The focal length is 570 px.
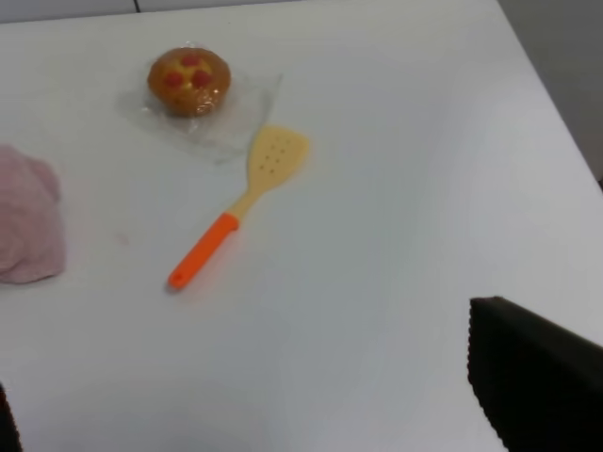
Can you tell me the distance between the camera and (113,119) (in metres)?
0.45

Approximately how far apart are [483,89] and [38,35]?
403 millimetres

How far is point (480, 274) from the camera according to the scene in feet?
1.19

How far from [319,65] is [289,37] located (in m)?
0.05

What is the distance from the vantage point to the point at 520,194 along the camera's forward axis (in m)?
0.40

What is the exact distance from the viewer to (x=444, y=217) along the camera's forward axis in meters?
0.39

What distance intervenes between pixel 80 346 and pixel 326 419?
14.7 centimetres

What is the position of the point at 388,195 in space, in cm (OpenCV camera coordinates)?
(6.3, -2.4, 40.2)

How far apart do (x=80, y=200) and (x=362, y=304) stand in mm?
208

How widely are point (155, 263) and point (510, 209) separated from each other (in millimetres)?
243

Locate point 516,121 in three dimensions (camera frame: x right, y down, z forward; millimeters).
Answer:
(170, -85, 448)

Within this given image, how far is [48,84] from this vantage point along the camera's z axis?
0.48 meters

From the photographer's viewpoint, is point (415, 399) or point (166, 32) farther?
point (166, 32)

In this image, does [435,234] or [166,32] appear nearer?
[435,234]

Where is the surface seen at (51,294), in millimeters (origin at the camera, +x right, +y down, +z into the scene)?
(-153, 40, 352)

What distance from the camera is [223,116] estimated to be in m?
0.46

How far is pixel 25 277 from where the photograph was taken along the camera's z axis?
351mm

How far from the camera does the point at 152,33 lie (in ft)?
1.74

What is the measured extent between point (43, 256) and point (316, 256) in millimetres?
170

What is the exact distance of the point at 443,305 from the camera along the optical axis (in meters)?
0.35

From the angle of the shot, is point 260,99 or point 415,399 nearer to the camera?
point 415,399
